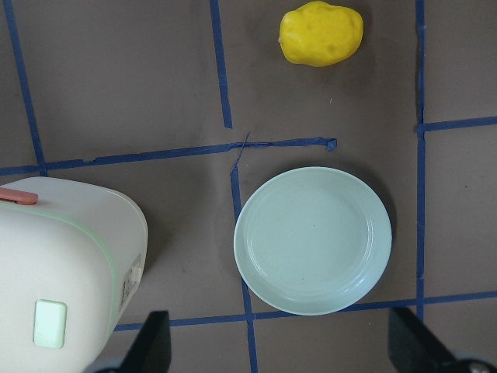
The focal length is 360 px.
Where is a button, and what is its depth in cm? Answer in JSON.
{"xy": [50, 312], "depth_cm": 30.0}
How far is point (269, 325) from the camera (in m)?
0.509
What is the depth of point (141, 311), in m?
0.506
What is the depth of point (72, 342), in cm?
31.0
